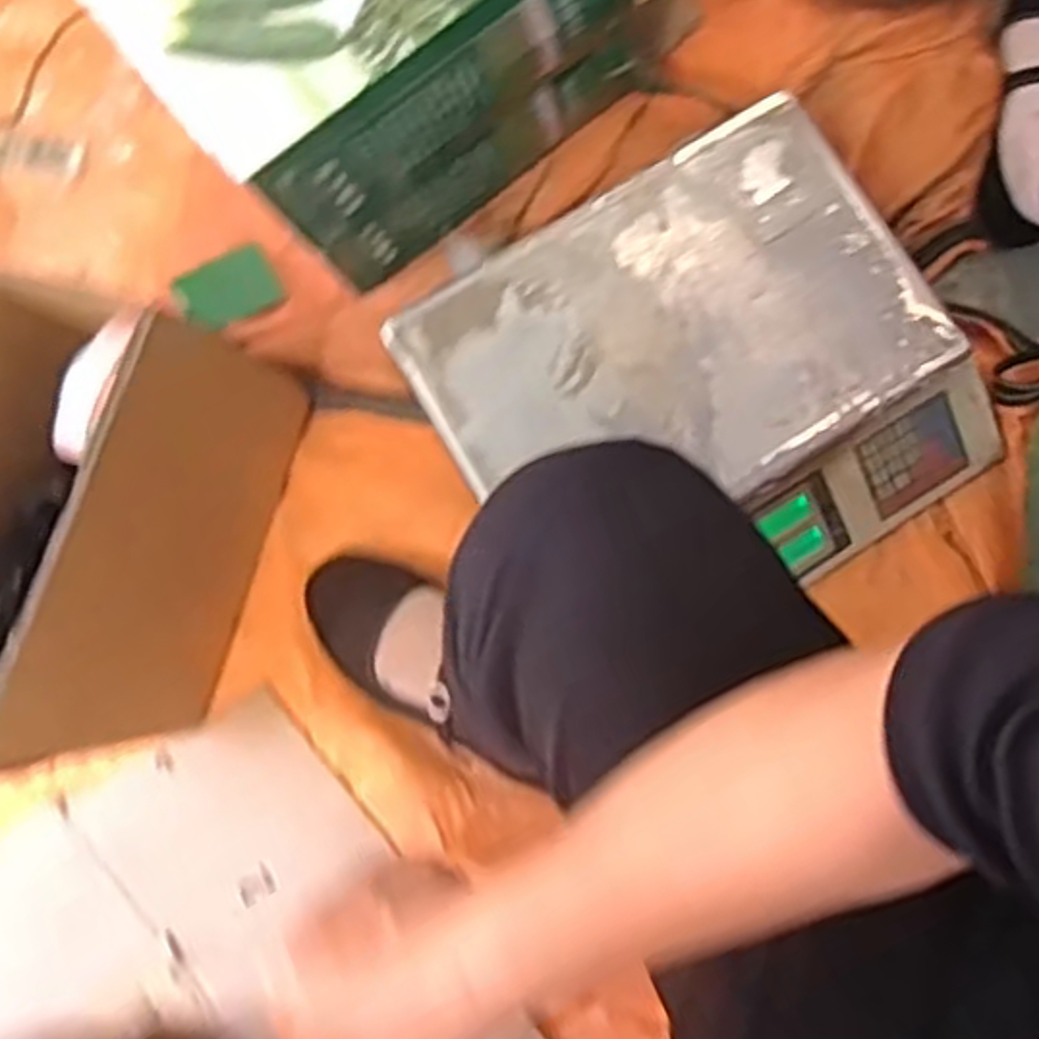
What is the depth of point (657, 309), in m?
0.761
